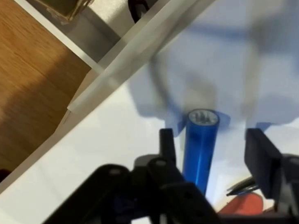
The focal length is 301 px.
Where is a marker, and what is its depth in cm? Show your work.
Location: (199, 151)
Opposite edges: (184, 147), (213, 153)
Size in pixels = sqrt((213 - 184)^2 + (153 - 147)^2) = 30 px
True size: about 1.7 cm
Distance = focal length * true size / size in pixels = 301 * 1.7 / 30 = 17.1 cm
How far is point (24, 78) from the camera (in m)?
1.005
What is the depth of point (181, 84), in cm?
16.7
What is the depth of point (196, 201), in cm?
9.4
